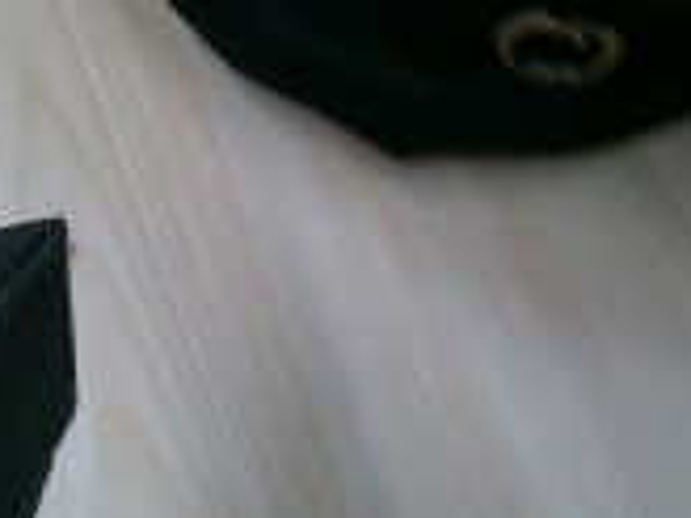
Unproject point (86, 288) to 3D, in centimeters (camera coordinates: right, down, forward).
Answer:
(-5.3, 0.6, 18.5)

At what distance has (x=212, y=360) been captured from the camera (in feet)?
0.59

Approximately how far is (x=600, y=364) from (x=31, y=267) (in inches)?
5.01

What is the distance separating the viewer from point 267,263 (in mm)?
189

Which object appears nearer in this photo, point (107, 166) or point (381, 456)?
point (381, 456)

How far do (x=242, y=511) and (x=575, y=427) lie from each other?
0.06 m

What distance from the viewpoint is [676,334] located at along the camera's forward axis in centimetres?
18.5

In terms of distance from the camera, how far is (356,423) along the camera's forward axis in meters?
0.18

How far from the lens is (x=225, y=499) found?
0.17m

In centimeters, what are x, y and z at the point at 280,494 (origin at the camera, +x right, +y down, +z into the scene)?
(-1.2, 4.3, 16.9)

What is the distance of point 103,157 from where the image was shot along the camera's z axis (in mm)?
199

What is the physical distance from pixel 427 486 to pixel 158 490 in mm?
49

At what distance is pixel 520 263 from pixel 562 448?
39 millimetres

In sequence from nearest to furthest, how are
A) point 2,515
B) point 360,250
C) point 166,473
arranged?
point 2,515 < point 166,473 < point 360,250

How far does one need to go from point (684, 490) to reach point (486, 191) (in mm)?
71

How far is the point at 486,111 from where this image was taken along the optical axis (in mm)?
192

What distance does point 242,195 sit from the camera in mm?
196

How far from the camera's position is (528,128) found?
7.75 inches

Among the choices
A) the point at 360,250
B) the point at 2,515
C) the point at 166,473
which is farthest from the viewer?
the point at 360,250

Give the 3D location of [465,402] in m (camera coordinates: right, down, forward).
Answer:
(0.023, 0.027, 0.178)

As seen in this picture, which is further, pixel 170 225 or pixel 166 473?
pixel 170 225

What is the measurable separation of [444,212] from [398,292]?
0.02m
